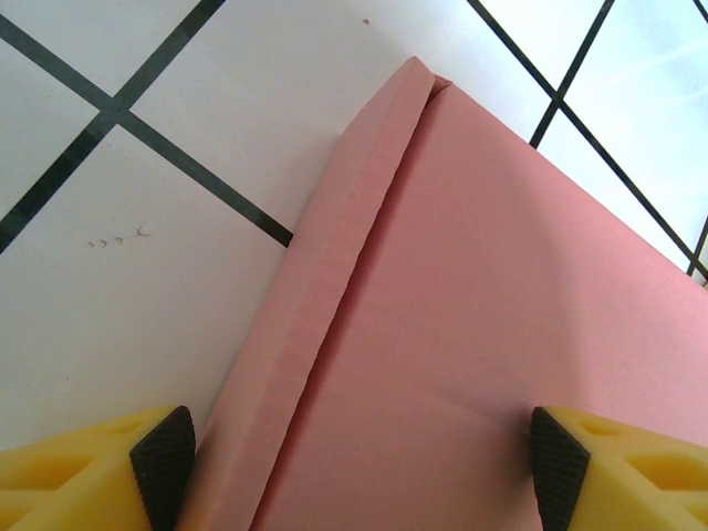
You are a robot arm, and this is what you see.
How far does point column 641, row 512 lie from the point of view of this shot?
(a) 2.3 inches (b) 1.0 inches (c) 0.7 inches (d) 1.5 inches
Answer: (a) 2.3 inches
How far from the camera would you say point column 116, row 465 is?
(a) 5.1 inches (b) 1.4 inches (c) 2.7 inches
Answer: (c) 2.7 inches
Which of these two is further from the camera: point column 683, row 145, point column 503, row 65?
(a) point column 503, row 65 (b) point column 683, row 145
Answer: (b) point column 683, row 145
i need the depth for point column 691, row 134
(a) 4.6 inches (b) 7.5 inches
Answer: (b) 7.5 inches
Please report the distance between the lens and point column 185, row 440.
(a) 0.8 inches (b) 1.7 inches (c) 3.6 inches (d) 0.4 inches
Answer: (c) 3.6 inches
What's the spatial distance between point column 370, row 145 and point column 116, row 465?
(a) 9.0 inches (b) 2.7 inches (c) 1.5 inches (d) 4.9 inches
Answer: (b) 2.7 inches
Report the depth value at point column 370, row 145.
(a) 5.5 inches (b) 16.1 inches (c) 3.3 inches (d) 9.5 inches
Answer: (c) 3.3 inches
